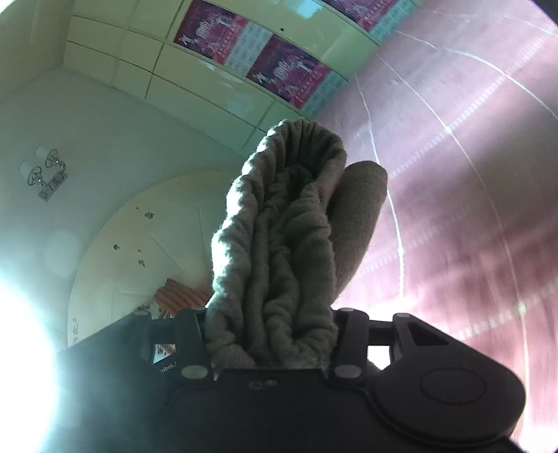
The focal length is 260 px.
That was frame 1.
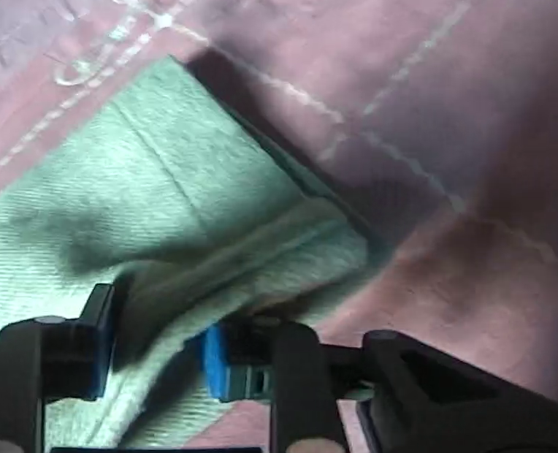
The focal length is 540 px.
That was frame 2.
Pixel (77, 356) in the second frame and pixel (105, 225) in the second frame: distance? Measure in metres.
roughly 0.08 m
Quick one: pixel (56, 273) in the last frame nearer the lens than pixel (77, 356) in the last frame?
no
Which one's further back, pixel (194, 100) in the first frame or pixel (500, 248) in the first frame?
pixel (194, 100) in the first frame
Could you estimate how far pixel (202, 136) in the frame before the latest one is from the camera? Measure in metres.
roughly 1.91 m
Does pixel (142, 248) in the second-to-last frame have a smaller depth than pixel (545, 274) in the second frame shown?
no
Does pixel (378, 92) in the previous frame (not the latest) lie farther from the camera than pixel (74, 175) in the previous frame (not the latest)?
no
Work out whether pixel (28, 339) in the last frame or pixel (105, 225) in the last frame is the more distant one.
pixel (105, 225) in the last frame
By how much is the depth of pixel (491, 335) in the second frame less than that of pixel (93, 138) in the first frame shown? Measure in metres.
1.21 m
